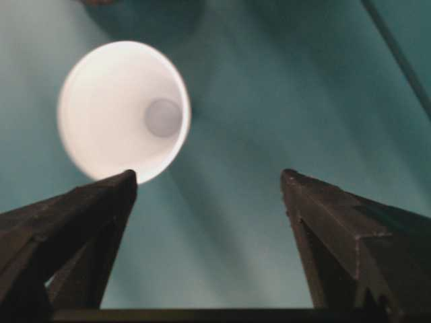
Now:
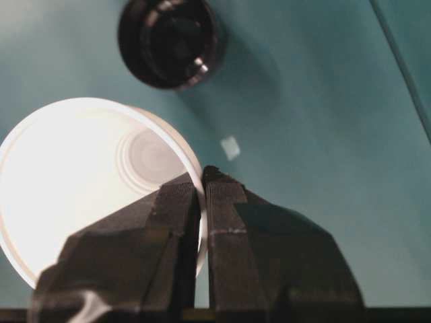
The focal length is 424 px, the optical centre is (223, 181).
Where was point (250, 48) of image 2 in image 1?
out of view
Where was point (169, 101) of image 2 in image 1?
[78, 23]
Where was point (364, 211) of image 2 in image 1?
[321, 129]
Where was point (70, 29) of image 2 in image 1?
out of view
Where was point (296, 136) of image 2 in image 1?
[227, 44]
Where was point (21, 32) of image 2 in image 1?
out of view
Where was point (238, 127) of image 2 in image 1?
[158, 42]
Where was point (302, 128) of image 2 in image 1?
[233, 34]
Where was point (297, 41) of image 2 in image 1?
out of view
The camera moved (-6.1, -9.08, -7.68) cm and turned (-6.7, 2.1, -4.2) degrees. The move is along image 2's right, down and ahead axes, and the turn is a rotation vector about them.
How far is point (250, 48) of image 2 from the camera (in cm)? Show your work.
In image 1: out of view, so can't triangulate
Depth ≈ 34.6 cm
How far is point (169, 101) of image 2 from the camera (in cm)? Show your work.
In image 1: (78, 23)
Lens distortion: small
Corrected for the turn = (78, 23) rotated by (6.7, -2.1, 4.2) degrees = (67, -51)
Parallax in y = -51 - 101 = -152 px
Pixels from centre = -51 - 181 = -232 px
Depth = (focal length · move down - pixels from centre · move ahead) / parallax = (424 · (-9.08) - (-232) · (-7.68)) / (-152) = (-3849.92 - 1781.76) / (-152) = -5631.68 / (-152) = 37.1 cm
